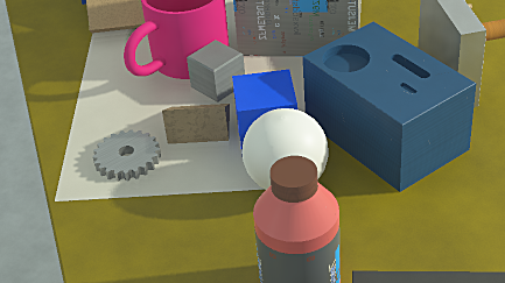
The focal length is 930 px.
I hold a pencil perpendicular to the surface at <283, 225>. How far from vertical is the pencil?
56 deg

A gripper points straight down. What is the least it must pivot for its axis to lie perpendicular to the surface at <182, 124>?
90 deg

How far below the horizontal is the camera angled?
40 deg

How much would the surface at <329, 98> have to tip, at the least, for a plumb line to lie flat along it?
0 deg

